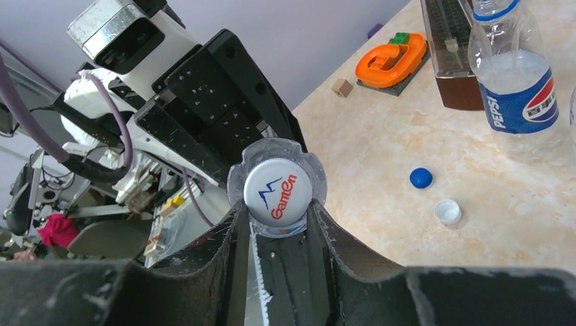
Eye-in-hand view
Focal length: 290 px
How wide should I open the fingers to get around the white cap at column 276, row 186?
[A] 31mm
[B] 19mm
A
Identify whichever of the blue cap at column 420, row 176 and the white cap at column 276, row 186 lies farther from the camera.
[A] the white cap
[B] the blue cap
B
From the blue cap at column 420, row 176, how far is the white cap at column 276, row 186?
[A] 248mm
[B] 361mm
B
